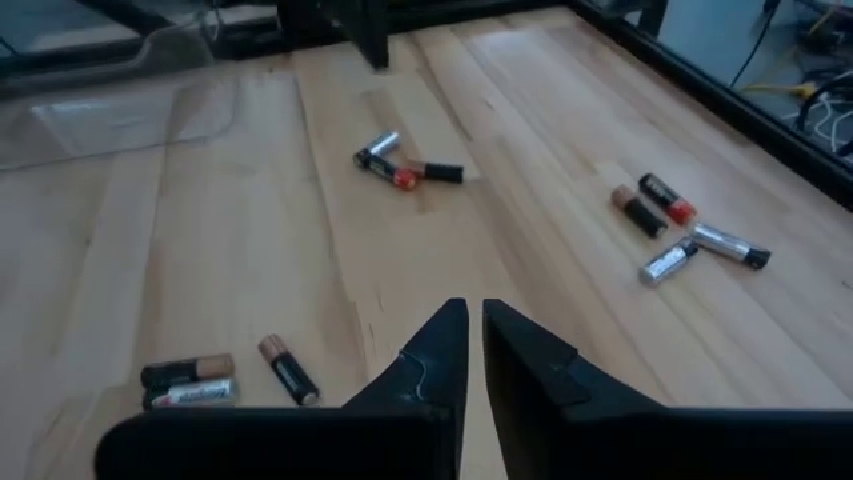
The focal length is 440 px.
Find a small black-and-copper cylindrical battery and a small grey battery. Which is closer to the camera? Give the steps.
Small black-and-copper cylindrical battery: at (623, 198), depth ≈ 33.6 cm
Small grey battery: at (671, 260), depth ≈ 29.5 cm
Comparison: 29.5 < 33.6
Answer: small grey battery
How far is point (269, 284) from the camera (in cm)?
30.5
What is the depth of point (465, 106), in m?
0.448
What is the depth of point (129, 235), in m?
0.342
